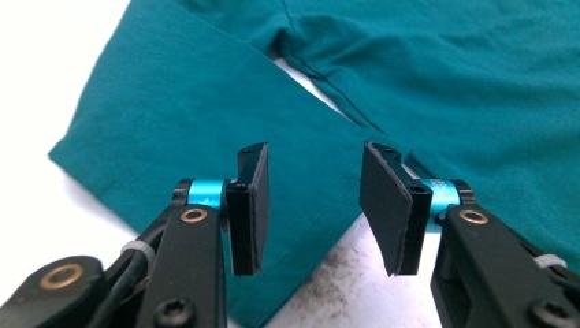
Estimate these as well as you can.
Say the depth of the point at x=505, y=18. (Unit: cm)
around 18.4 cm
Say the depth of the point at x=275, y=249. (Unit: cm)
around 12.1 cm
Say the depth of the point at x=4, y=201. (Unit: cm)
around 14.3 cm
